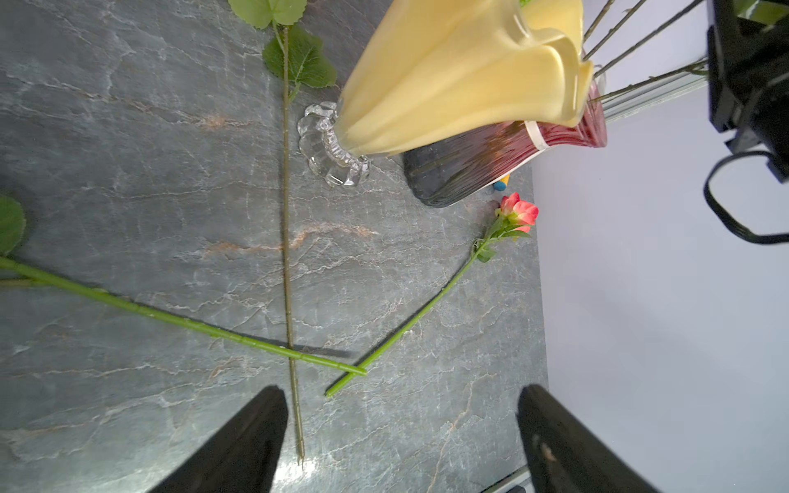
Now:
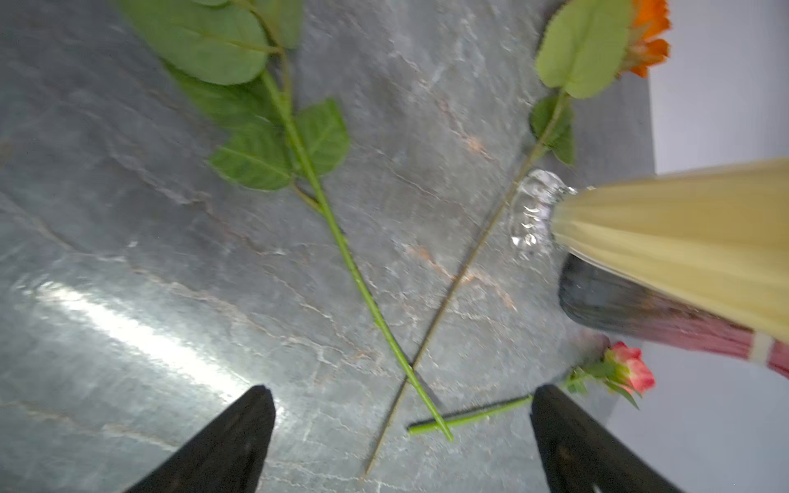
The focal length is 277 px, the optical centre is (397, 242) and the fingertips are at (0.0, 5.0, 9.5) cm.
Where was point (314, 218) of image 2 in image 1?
[43, 293]
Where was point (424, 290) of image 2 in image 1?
[254, 276]
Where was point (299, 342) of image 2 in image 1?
[124, 409]
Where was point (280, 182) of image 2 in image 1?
out of view
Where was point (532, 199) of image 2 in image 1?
[321, 133]
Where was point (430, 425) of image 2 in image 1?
[349, 376]
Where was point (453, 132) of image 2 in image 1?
[176, 123]
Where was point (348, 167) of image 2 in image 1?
[51, 223]
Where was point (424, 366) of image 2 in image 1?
[305, 336]
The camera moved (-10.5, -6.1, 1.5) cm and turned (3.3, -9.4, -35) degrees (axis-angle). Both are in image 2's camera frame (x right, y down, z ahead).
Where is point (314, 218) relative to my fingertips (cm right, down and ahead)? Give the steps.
Match in image 1: (43, 293)
Lens distortion: small
Corrected for the turn = (43, 293) rotated by (-3.3, 9.4, 35) degrees = (166, 134)
Disparity in x = 166 - 314 = -148 px
Pixels from centre = 166 - 397 = -231 px
Depth = (focal length * move right - pixels from centre * move ahead) / disparity = (277 * (-10.5) - (-231) * 1.5) / (-148) = (-2908.5 - (-346.5)) / (-148) = -2562 / (-148) = 17.3 cm
Right of the camera = (x - centre x) * depth / focal length = (314 - 397) * 17.3 / 277 = -5.2 cm
Down from the camera = (y - centre y) * depth / focal length = (218 - 242) * 17.3 / 277 = -1.5 cm
From the fingertips = (right, down, depth) - fingertips = (-5.2, -1.5, 17.3) - (0.0, 5.0, 9.5) = (-5.2, -6.5, 7.8) cm
Would closing now pinch that exact spot? no
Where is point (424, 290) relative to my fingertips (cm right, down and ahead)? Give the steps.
Match in image 1: (254, 276)
Lens distortion: small
Corrected for the turn = (254, 276) rotated by (-3.3, 9.4, 35) degrees = (306, 219)
Disparity in x = 306 - 424 = -118 px
Pixels from centre = 306 - 397 = -91 px
Depth = (focal length * move right - pixels from centre * move ahead) / disparity = (277 * (-10.5) - (-91) * 1.5) / (-118) = (-2908.5 - (-136.5)) / (-118) = -2772 / (-118) = 23.5 cm
Right of the camera: about 2.3 cm
Down from the camera: about 3.8 cm
From the fingertips = (right, down, depth) - fingertips = (2.3, 3.8, 23.5) - (0.0, 5.0, 9.5) = (2.3, -1.2, 14.0) cm
Would closing now pinch that exact spot? no
